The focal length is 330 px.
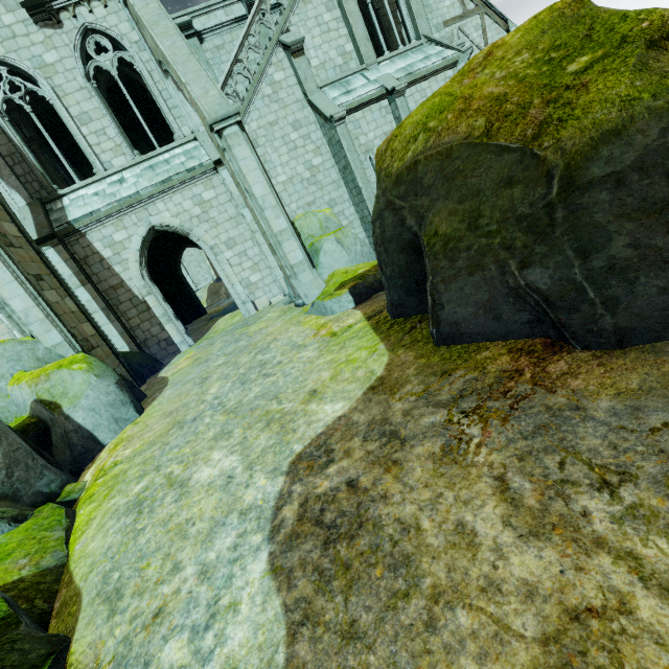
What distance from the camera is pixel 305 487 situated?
129 inches

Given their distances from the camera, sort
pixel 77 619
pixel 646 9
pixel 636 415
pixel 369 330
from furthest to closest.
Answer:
pixel 369 330 > pixel 646 9 > pixel 77 619 > pixel 636 415

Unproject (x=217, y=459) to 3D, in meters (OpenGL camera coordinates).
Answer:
(-1.59, -1.71, -4.57)

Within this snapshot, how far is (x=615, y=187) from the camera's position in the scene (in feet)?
9.69

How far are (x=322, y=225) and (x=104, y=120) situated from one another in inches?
356

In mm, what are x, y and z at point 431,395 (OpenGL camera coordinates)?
(1063, -672, -3676)

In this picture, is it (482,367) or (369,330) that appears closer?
(482,367)

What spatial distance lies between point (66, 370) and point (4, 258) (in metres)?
3.63

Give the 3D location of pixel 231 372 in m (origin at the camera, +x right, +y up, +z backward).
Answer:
(-2.45, -0.91, -7.97)

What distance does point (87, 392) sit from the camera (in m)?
7.49

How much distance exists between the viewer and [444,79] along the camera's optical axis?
51.6ft

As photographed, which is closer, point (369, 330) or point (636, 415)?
point (636, 415)

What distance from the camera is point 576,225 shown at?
3.11 meters

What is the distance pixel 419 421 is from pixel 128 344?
13185mm

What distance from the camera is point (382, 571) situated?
2230 mm

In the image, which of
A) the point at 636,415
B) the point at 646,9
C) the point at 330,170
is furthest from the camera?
the point at 330,170

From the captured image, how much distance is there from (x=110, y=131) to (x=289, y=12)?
8869 mm

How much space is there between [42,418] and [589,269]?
402 inches

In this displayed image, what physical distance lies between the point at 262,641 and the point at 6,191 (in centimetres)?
1612

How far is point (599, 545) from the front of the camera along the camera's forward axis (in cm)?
183

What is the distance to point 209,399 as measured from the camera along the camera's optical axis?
6.94 m

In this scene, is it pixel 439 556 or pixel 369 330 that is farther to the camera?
pixel 369 330

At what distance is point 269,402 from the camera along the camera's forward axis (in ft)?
17.9
